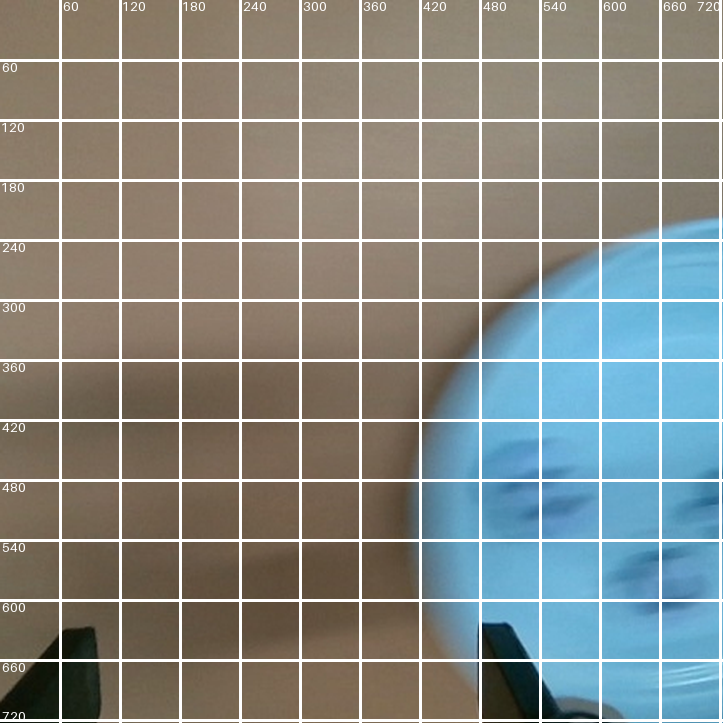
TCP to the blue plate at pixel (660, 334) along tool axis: 0.071 m.
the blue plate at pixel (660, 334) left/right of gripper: Right.
